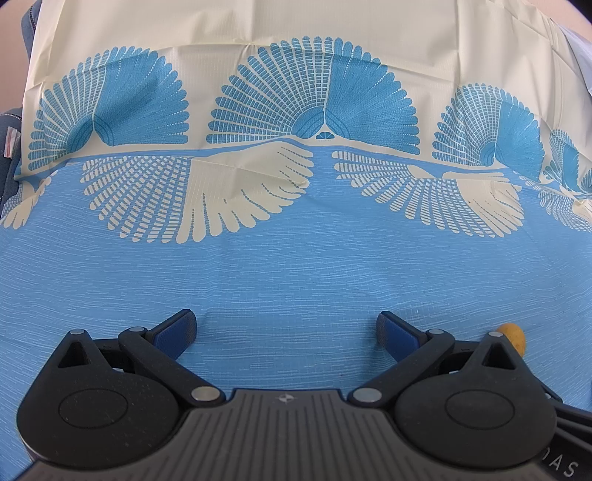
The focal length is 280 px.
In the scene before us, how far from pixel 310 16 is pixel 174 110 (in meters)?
0.203

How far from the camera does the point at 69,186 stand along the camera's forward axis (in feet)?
0.659

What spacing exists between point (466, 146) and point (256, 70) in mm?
296

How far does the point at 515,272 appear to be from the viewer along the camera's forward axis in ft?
0.553

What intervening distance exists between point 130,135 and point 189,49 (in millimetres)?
124

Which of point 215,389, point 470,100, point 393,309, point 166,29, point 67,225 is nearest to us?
point 215,389

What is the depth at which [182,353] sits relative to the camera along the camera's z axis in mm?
124

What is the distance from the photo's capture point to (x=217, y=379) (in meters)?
0.115

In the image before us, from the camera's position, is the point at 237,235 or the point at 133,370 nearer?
the point at 133,370

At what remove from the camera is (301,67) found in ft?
0.900

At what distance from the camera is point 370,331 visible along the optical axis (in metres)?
0.137

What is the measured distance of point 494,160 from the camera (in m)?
0.322

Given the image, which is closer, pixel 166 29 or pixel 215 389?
pixel 215 389

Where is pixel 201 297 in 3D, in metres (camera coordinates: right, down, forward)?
(-0.051, 0.029, 0.154)

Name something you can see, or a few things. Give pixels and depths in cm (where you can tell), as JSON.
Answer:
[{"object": "cloth", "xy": [296, 266], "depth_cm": 17.6}, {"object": "fruit", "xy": [513, 336]}]

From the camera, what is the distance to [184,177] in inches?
9.31

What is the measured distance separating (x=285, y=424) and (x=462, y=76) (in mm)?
451

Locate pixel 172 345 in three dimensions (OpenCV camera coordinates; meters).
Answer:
(-0.050, 0.041, 0.106)
